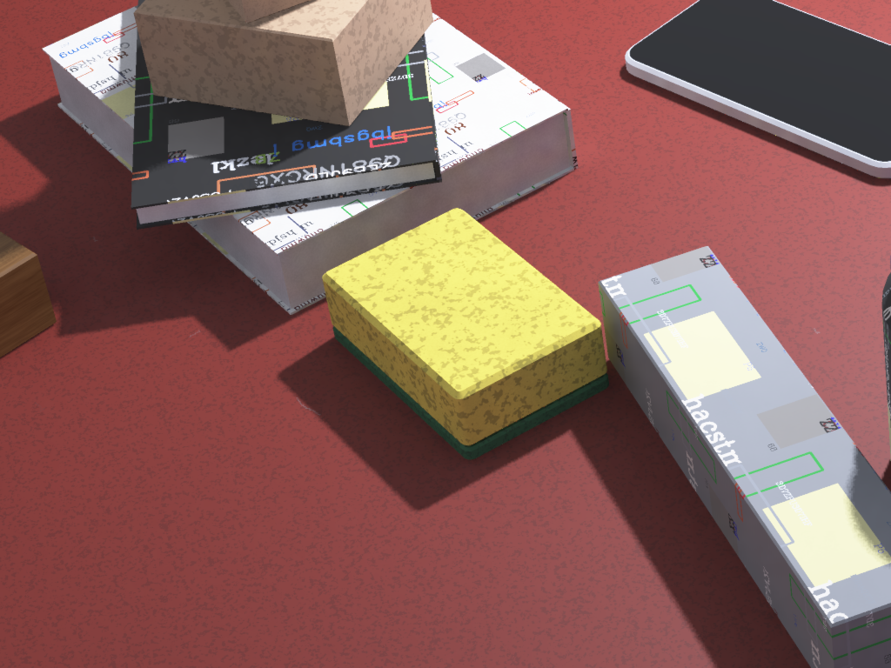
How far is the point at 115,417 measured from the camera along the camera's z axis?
1.073 metres

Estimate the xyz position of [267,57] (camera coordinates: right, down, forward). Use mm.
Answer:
(-71, -110, 1125)

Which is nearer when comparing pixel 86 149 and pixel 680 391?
pixel 680 391

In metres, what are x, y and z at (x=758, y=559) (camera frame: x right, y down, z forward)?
(0.105, 0.075, 0.940)

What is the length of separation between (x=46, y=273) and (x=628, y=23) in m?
0.281

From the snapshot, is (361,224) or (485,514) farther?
(361,224)

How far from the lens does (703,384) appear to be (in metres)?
0.980

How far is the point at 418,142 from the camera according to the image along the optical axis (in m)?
1.115

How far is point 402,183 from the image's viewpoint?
111.2cm

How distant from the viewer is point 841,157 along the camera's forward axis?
1130 mm

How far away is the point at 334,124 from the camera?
1.133 m

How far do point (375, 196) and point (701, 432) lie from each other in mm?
207

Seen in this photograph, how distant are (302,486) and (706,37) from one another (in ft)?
0.994

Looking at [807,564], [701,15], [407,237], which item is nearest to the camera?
[807,564]

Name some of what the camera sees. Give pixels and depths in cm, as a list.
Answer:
- sponge (466, 332): 103.1 cm

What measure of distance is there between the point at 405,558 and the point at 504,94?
0.801 feet

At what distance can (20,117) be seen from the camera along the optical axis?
49.10 inches

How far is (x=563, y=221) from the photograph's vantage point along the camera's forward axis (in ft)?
3.708
